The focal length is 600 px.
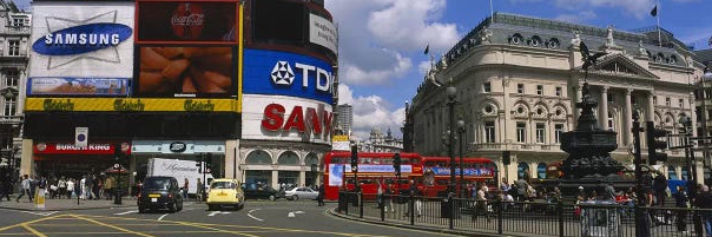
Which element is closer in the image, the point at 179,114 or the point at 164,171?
the point at 164,171

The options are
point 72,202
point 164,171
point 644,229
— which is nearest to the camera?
point 644,229

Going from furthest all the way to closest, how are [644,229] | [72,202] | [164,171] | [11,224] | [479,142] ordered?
[479,142]
[164,171]
[72,202]
[11,224]
[644,229]

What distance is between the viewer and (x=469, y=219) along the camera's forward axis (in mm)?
19697

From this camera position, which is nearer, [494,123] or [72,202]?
[72,202]

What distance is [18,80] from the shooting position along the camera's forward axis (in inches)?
2589

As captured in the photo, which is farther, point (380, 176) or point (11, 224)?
point (380, 176)

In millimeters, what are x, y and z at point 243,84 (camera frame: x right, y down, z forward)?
(-11661, -3539, 61893)

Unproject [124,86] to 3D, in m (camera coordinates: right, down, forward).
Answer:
(-23.51, -3.23, 60.05)

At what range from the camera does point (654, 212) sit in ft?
51.0

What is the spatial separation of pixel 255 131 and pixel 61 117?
19595 millimetres

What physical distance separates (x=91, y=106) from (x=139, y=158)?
7092 mm

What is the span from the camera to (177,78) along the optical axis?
6032 centimetres

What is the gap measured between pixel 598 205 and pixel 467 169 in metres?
30.1

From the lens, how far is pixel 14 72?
6581 centimetres

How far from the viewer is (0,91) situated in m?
64.8

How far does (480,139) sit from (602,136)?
162 ft

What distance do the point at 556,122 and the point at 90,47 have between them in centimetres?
5611

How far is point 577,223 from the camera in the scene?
669 inches

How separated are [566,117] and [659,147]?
6655 cm

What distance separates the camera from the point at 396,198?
893 inches

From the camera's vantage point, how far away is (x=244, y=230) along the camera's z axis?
16911 millimetres

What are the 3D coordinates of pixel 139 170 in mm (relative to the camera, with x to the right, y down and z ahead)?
(-19590, 4697, 53654)
